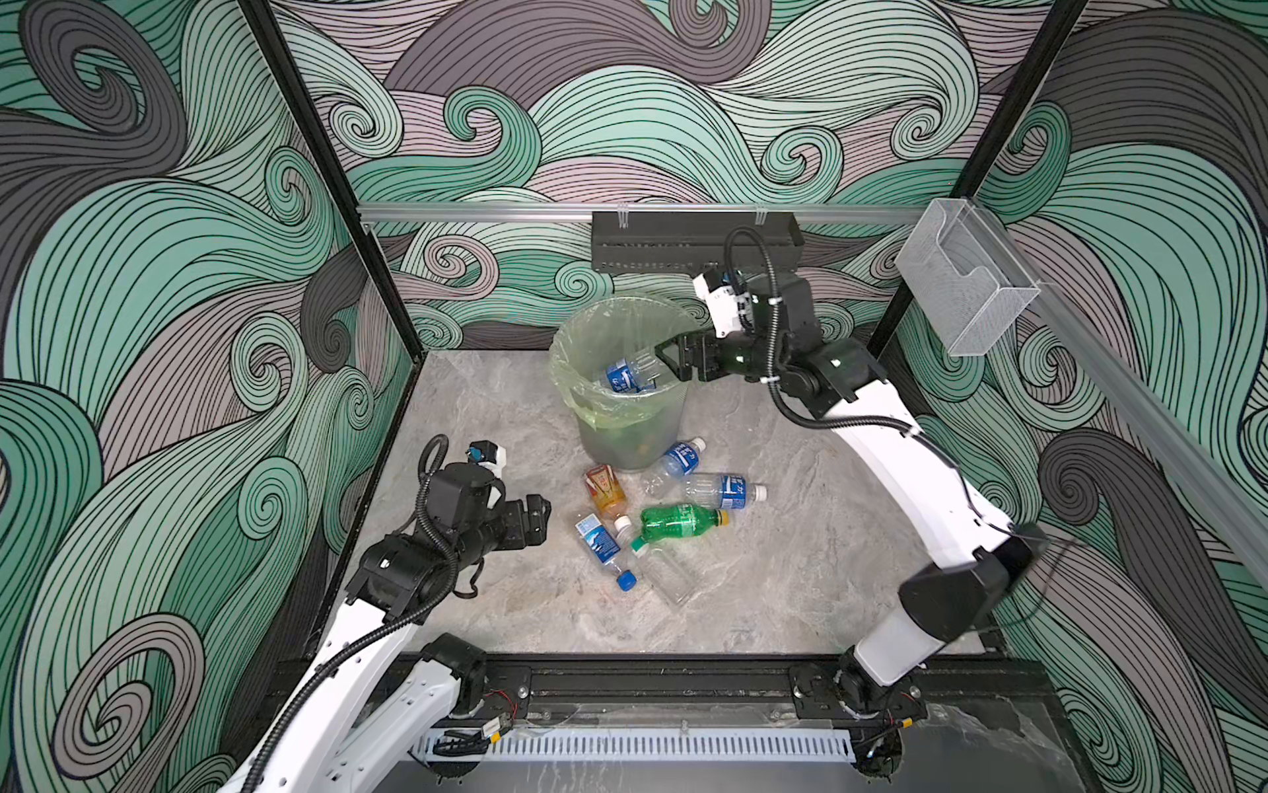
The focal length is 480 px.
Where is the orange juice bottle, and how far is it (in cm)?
(609, 495), 91.7 cm
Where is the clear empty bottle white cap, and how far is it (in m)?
(671, 577), 0.865 m
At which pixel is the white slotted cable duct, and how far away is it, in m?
(806, 745), 0.712 m
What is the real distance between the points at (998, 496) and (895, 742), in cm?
46.0
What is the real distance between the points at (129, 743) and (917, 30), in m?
1.42
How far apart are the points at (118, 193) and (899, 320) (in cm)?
137.9
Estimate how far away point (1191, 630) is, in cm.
57.6
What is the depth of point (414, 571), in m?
0.47
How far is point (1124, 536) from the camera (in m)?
0.66
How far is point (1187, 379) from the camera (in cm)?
58.5
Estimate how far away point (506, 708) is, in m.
0.73
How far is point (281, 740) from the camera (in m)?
0.40
